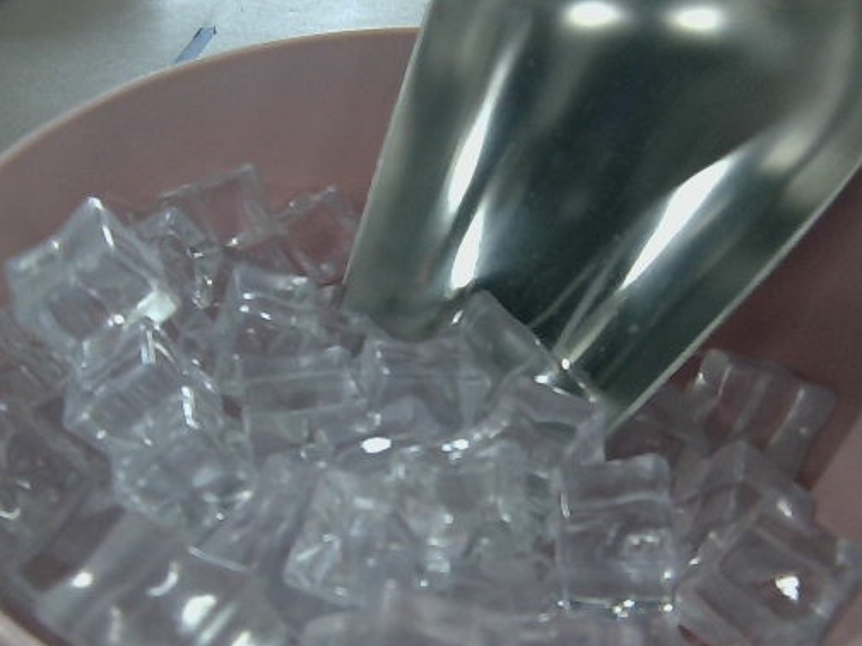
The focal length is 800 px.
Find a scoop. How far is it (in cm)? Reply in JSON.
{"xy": [609, 154], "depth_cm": 16.1}
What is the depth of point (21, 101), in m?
0.402
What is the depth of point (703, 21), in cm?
14.7
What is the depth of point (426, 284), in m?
0.185
